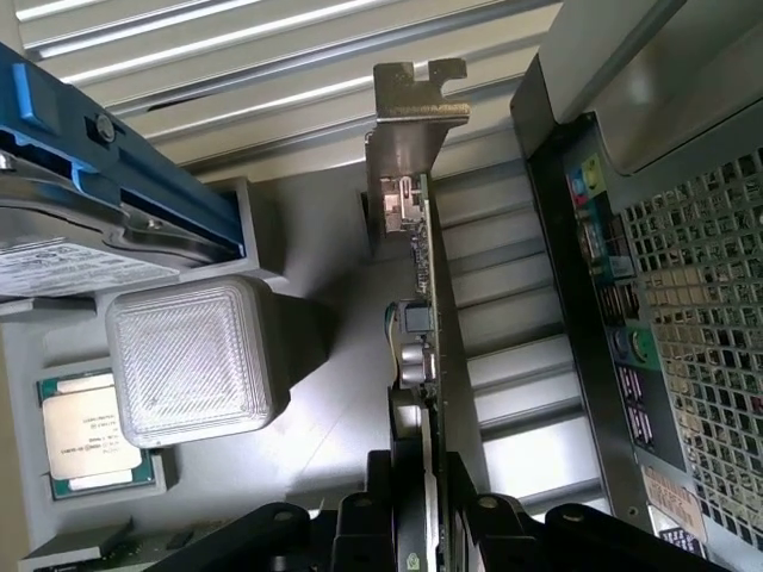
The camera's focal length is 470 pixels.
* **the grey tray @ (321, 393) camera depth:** 8.7 in
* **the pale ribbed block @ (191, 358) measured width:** 1.1 in
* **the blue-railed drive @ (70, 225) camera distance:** 4.5 in
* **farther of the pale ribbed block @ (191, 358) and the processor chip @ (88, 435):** the processor chip
